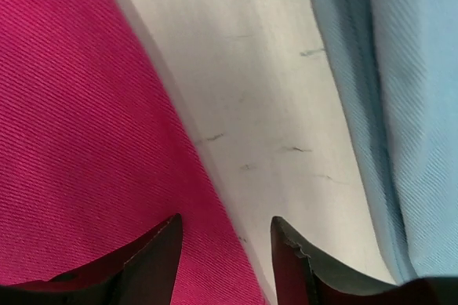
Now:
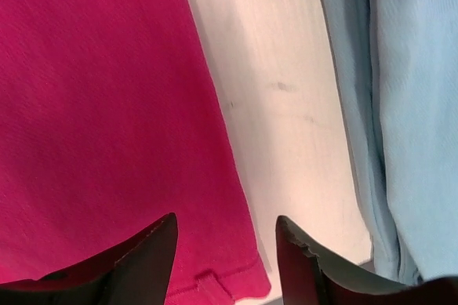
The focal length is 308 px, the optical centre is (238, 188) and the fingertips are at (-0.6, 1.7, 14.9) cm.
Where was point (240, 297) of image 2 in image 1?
out of view
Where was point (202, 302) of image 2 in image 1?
out of view
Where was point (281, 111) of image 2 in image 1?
[296, 171]
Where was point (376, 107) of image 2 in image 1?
[392, 168]
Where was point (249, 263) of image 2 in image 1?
out of view
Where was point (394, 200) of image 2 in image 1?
[416, 256]
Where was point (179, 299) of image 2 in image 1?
out of view
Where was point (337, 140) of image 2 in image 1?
[356, 195]
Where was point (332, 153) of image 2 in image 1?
[351, 207]
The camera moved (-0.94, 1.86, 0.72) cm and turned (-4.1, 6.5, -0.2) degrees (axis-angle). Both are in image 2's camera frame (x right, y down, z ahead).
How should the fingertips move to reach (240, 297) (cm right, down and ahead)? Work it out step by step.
Match in image 1: out of view, so can't triangulate
Estimated depth ≈ 20.5 cm
Right of the camera = (x - centre x) · depth / focal length = (240 - 238) · 20.5 / 308 = 0.1 cm
Down from the camera = (y - centre y) · depth / focal length = (297 - 188) · 20.5 / 308 = 7.3 cm
From the fingertips = (right, down, depth) - fingertips = (0.1, 7.3, 20.5) - (-0.6, 1.7, 14.9) = (0.7, 5.6, 5.6) cm
Would closing now pinch that exact spot? no
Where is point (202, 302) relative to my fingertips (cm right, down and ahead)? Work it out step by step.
Match in image 1: out of view, so can't triangulate
Estimated depth ≈ 20.0 cm
Right of the camera = (x - centre x) · depth / focal length = (202 - 238) · 20.0 / 308 = -2.3 cm
Down from the camera = (y - centre y) · depth / focal length = (302 - 188) · 20.0 / 308 = 7.4 cm
From the fingertips = (right, down, depth) - fingertips = (-2.3, 7.4, 20.0) - (-0.6, 1.7, 14.9) = (-1.7, 5.7, 5.1) cm
Would closing now pinch that exact spot? no
